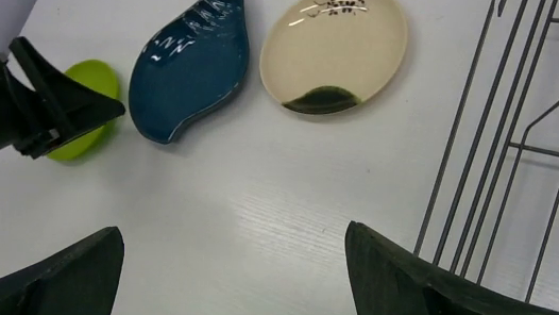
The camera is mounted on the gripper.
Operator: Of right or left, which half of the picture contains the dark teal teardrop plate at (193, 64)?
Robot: left
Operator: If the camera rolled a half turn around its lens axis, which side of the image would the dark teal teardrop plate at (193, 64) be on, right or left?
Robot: right
